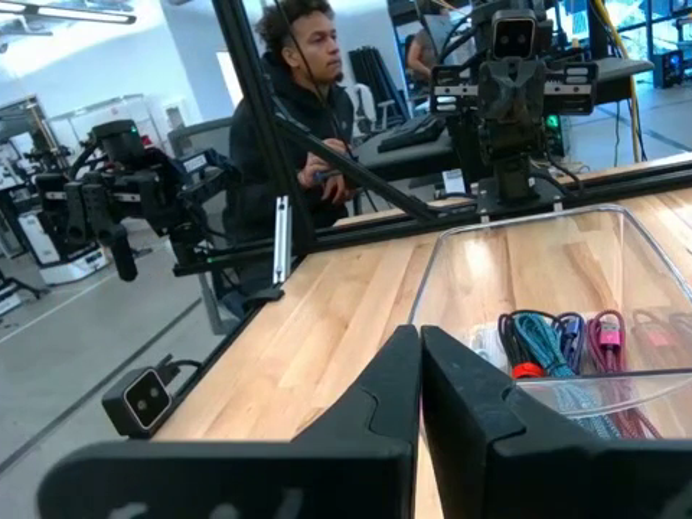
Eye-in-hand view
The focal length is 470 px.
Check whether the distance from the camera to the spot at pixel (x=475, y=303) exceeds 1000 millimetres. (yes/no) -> No
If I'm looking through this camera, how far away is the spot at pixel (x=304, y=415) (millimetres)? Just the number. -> 406
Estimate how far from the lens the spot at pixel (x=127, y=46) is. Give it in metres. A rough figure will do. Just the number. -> 4.74
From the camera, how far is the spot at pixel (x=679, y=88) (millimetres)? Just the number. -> 5113
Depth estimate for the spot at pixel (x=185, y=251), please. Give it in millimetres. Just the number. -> 914
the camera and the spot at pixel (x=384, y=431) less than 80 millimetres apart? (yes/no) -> Yes
